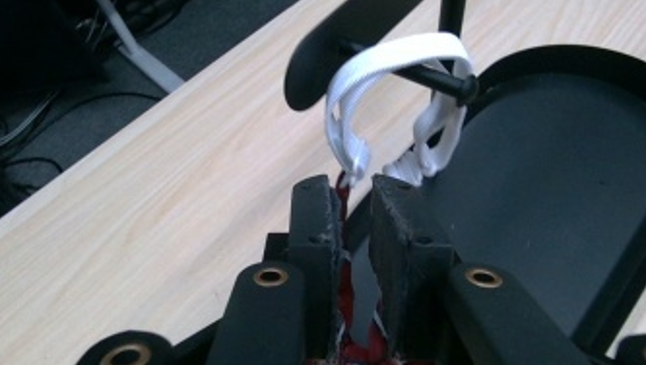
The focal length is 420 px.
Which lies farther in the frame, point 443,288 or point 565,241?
point 565,241

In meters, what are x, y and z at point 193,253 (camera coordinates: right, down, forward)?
(-0.097, 0.053, 0.311)

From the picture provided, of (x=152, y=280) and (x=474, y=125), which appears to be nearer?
(x=152, y=280)

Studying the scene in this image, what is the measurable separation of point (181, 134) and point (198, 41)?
1350 millimetres

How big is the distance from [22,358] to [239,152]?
0.215 m

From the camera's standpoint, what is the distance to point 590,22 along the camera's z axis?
1.263 ft

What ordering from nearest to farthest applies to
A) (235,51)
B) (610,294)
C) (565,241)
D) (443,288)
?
(443,288), (610,294), (565,241), (235,51)

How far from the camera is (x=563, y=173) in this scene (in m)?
0.300

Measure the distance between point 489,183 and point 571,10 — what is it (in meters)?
0.217

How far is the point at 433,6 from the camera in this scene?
0.428 metres

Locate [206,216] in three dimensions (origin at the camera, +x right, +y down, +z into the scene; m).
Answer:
(-0.091, 0.027, 0.328)

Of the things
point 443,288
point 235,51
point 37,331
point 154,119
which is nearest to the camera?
point 443,288

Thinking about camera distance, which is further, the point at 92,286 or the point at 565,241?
the point at 92,286

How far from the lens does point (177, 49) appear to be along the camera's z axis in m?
1.580

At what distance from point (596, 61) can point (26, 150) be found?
62.63 inches

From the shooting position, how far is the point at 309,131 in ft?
1.186

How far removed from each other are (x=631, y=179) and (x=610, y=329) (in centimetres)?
11.4

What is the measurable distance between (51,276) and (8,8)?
1.121m

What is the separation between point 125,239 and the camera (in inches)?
12.85

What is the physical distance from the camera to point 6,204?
1.147 meters

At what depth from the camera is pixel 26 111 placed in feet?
4.736

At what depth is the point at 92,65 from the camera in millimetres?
1261

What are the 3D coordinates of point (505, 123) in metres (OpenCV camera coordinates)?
(0.142, -0.046, 0.331)
